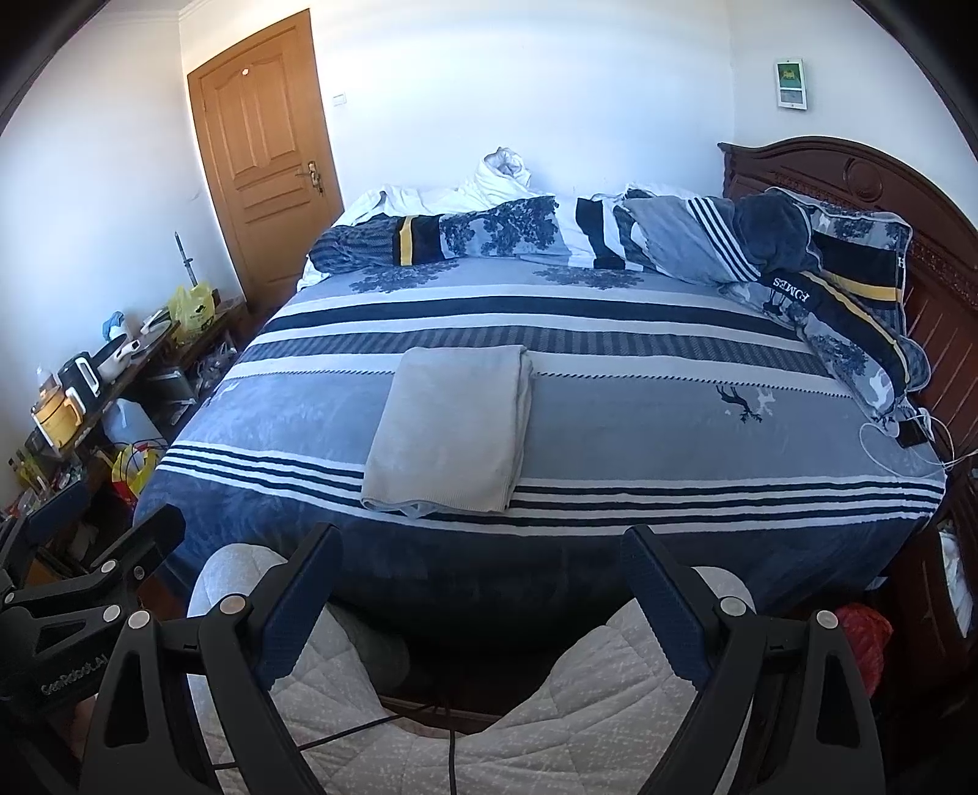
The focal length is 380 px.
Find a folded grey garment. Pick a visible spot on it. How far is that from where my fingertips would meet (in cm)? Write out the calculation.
Where the fingertips would meet: pixel (484, 527), depth ≈ 12.9 cm
Folded grey garment: pixel (450, 428), depth ≈ 56.3 cm
Ahead = object depth − fingertip depth = 56.3 − 12.9 = 43.4 cm
Right of the fingertips ≈ -4.8 cm
Down from the fingertips ≈ -2.8 cm
Total distance = √(ahead² + right² + down²) = √(43.4² + (-4.8)² + (-2.8)²) = 43.8 cm
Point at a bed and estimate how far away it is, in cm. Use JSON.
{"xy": [673, 428], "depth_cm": 56.8}
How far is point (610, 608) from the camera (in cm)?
45.5
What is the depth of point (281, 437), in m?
0.65
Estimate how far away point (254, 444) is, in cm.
64.0
